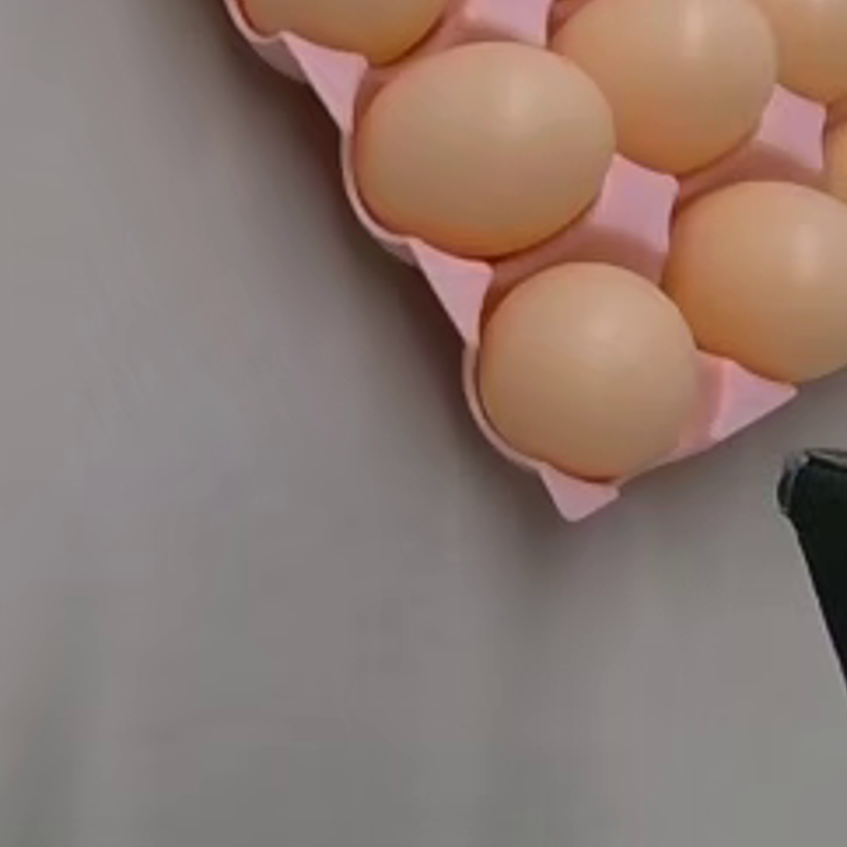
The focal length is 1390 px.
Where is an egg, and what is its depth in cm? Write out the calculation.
Position in the image: (771, 278)
Endpoints: (746, 366), (805, 190)
Span in pixels = √((805 - 746)² + (366 - 190)²) = 186 px
True span ≈ 3.6 cm
Depth = focal length × true span / span in pixels = 1390 × 3.6 / 186 = 26.9 cm
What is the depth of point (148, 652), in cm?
23.2
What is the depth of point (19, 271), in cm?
25.4
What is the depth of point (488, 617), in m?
0.25
